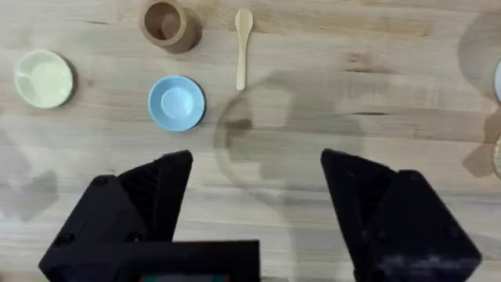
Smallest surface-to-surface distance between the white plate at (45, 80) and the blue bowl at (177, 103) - 0.106m
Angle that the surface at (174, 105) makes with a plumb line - 89°
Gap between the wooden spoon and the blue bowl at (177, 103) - 0.047m
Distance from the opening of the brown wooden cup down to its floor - 0.049m
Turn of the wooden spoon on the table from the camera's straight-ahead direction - 2°
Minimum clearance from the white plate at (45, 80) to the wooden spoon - 0.227m
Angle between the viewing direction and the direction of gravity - 8°
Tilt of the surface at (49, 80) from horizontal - 2°
